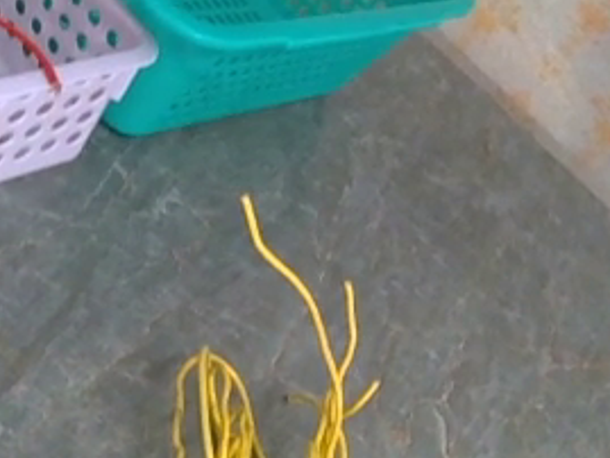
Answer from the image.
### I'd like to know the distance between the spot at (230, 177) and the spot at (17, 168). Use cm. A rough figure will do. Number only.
13

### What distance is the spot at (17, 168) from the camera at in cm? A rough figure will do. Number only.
40

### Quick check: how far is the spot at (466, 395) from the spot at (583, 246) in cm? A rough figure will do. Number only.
21

